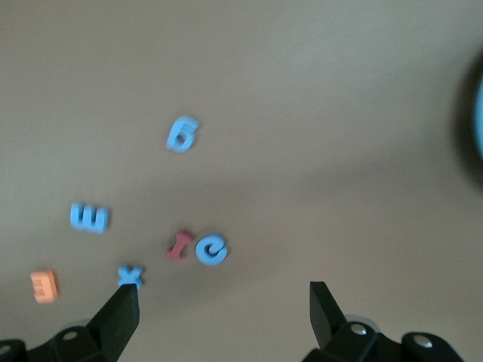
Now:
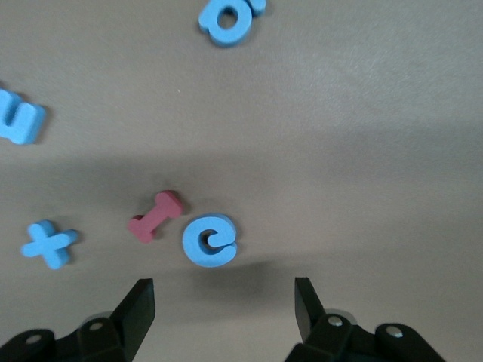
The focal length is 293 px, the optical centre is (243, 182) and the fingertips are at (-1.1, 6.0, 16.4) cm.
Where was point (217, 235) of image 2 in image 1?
[213, 246]
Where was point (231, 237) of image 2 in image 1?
[221, 244]
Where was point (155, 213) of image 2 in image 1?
[177, 244]
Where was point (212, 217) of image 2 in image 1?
[208, 236]
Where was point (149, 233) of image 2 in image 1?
[178, 256]
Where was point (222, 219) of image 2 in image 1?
[214, 235]
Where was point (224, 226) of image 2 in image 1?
[216, 239]
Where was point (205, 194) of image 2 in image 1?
[201, 225]
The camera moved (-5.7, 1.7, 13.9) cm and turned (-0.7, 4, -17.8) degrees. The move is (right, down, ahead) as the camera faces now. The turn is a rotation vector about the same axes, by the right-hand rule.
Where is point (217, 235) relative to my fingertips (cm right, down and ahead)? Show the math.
Match in image 1: (213, 246)
Lens distortion: small
Without the rotation = (213, 246) rotated by (0.7, -4, 17.8) degrees = (175, 228)
Disparity in x = 175 - 217 = -42 px
Pixels from centre = 175 - 243 = -68 px
Depth = (focal length · move right - pixels from centre · move ahead) / disparity = (293 · (-5.7) - (-68) · 13.9) / (-42) = (-1670.1 - (-945.2)) / (-42) = -724.9 / (-42) = 17.3 cm
Right of the camera = (x - centre x) · depth / focal length = (217 - 243) · 17.3 / 293 = -1.5 cm
Down from the camera = (y - centre y) · depth / focal length = (235 - 182) · 17.3 / 293 = 3.1 cm
Offset = (right, down, depth) - fingertips = (-1.5, 3.1, 17.3) - (-1.1, 6.0, 16.4) = (-0.4, -2.9, 0.9) cm
Is that point where the fingertips would close? no
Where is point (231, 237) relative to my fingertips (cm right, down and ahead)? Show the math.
Match in image 1: (221, 244)
Lens distortion: small
Without the rotation = (221, 244) rotated by (0.7, -4, 17.8) degrees = (183, 228)
Disparity in x = 183 - 231 = -48 px
Pixels from centre = 183 - 243 = -60 px
Depth = (focal length · move right - pixels from centre · move ahead) / disparity = (293 · (-5.7) - (-60) · 13.9) / (-48) = (-1670.1 - (-834)) / (-48) = -836.1 / (-48) = 17.4 cm
Right of the camera = (x - centre x) · depth / focal length = (231 - 243) · 17.4 / 293 = -0.7 cm
Down from the camera = (y - centre y) · depth / focal length = (237 - 182) · 17.4 / 293 = 3.3 cm
Offset = (right, down, depth) - fingertips = (-0.7, 3.3, 17.4) - (-1.1, 6.0, 16.4) = (0.4, -2.7, 1.0) cm
Is that point where the fingertips would close? no
